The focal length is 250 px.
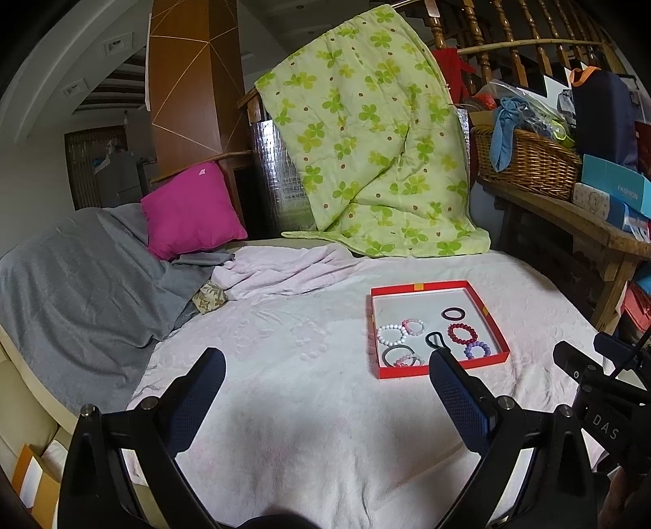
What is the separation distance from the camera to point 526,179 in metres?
0.594

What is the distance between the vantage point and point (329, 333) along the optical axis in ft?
1.801

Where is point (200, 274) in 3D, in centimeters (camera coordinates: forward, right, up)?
(76.2, -41.7, 1.5)

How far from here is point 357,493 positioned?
0.244 metres

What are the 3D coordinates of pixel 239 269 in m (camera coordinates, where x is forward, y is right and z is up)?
(0.796, -0.283, 0.031)

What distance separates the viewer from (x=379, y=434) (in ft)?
1.058

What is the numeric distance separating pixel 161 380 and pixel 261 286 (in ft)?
1.377

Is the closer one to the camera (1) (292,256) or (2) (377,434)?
(2) (377,434)

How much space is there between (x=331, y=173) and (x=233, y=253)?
52.7 cm

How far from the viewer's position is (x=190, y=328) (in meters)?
0.640

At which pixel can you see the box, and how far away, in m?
(411, 372), 0.401 m

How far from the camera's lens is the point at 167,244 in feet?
2.486

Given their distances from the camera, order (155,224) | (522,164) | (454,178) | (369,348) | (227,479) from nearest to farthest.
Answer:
1. (227,479)
2. (369,348)
3. (522,164)
4. (155,224)
5. (454,178)

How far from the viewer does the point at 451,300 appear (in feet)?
1.871

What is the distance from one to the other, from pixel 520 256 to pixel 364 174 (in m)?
0.939

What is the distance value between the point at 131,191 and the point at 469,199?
4524mm

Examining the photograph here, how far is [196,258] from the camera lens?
0.814 meters

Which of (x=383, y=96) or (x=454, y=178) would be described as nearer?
(x=383, y=96)
